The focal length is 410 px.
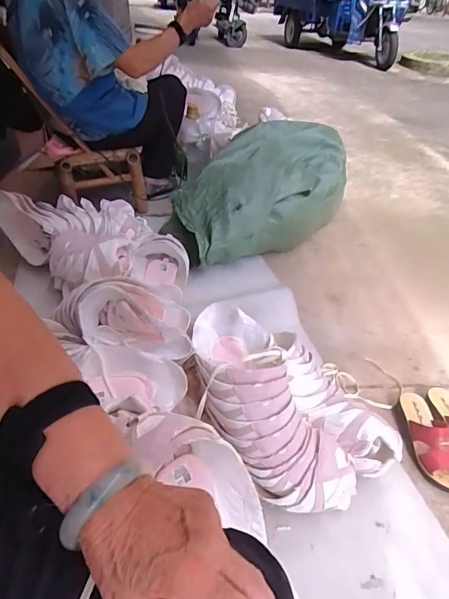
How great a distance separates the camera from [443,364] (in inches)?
42.56

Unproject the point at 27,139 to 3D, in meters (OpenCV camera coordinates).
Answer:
(-0.884, -0.718, 1.856)

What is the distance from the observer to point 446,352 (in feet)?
3.668

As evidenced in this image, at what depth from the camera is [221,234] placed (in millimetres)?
1264

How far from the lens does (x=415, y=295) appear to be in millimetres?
1257

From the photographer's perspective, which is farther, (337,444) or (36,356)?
(337,444)

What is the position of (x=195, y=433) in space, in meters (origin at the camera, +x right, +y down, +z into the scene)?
(-0.036, 0.168, 0.518)

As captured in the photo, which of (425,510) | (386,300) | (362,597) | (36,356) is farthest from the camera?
(386,300)

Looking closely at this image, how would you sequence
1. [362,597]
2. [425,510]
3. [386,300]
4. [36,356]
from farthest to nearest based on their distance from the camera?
[386,300] → [425,510] → [362,597] → [36,356]

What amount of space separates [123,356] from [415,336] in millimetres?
818

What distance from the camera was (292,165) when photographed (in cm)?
128.9

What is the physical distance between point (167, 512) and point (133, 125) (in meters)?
1.289

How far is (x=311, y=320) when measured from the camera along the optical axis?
129.1cm

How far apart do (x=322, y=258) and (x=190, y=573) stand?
131.8 centimetres

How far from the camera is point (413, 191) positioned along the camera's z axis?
1.974 m

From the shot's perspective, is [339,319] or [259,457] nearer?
[259,457]

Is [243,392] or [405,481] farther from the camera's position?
[405,481]

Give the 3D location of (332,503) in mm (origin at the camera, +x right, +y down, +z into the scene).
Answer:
(184, 345, 698)

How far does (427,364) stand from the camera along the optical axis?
1.078 m

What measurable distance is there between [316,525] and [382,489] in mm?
156

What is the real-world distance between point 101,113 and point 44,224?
18.45 inches

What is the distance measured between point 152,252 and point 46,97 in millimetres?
554

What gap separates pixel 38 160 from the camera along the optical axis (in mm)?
1930
